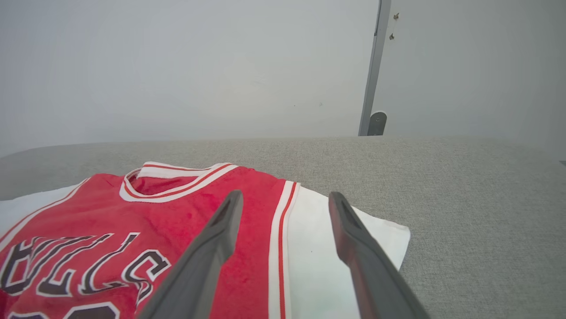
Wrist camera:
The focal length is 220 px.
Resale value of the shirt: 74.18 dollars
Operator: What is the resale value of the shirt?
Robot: 74.18 dollars
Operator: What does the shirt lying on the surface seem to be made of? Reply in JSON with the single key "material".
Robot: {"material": "fabric"}
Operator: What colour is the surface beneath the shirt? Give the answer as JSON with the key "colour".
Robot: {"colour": "grey"}
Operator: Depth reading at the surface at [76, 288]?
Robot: 6.3 inches
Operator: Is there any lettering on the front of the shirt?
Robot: Yes, there is.
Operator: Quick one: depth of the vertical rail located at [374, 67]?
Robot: 18.9 inches
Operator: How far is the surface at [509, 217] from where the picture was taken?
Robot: 8.3 inches
